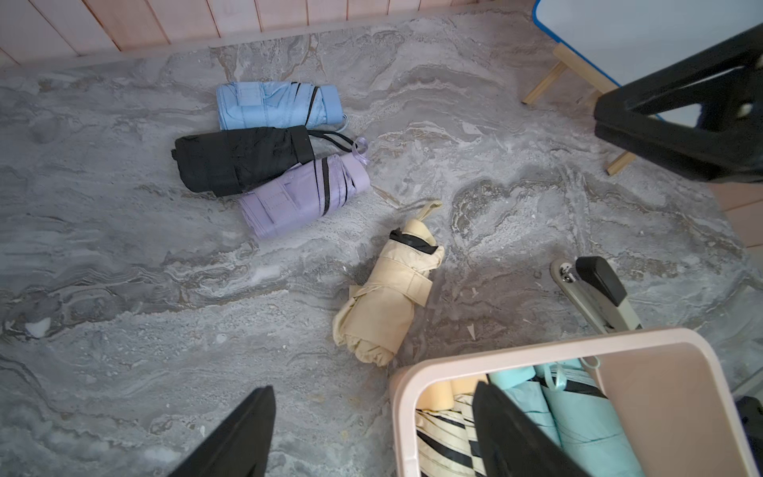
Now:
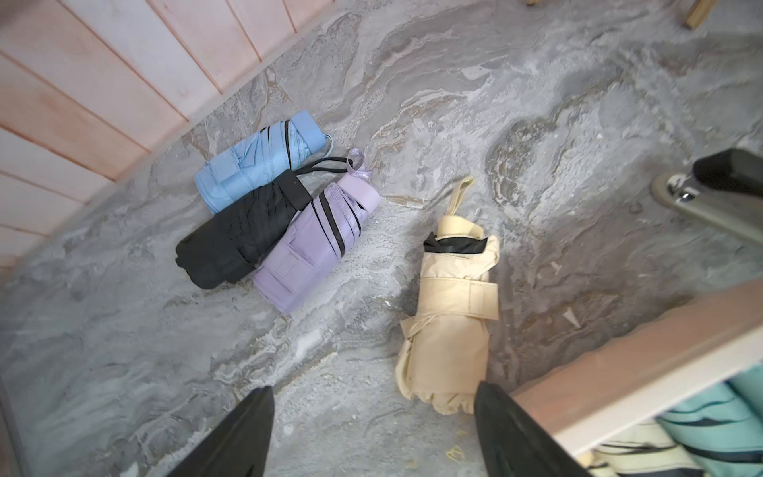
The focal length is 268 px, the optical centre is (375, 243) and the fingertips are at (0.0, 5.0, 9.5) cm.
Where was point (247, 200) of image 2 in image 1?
[259, 132]
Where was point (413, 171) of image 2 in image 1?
[400, 178]
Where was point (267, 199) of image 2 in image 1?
[276, 140]
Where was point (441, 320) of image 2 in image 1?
[384, 290]
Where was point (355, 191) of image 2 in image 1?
[353, 170]
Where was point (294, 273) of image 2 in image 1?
[281, 209]
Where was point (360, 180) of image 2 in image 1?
[359, 163]
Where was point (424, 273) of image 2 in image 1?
[383, 254]
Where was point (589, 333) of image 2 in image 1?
[479, 346]
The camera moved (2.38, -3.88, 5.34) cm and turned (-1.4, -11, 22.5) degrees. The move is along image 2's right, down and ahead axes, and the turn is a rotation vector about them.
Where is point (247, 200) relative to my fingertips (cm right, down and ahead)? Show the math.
In image 1: (259, 132)
Lens distortion: small, but non-square pixels can throw off triangulation
Estimated depth ≈ 29.6 cm
Right of the camera ≈ -14.1 cm
Down from the camera ≈ -4.5 cm
From the fingertips = (right, down, depth) - fingertips = (-14.1, -4.5, 29.6) - (0.0, 5.0, 9.5) = (-14.1, -9.5, 20.1) cm
Would closing now pinch that exact spot? no
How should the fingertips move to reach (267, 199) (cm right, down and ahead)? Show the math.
In image 1: (276, 140)
Lens distortion: small, but non-square pixels can throw off triangulation
Estimated depth ≈ 29.9 cm
Right of the camera ≈ -12.0 cm
Down from the camera ≈ -4.6 cm
From the fingertips = (right, down, depth) - fingertips = (-12.0, -4.6, 29.9) - (0.0, 5.0, 9.5) = (-12.0, -9.6, 20.4) cm
Would closing now pinch that exact spot? no
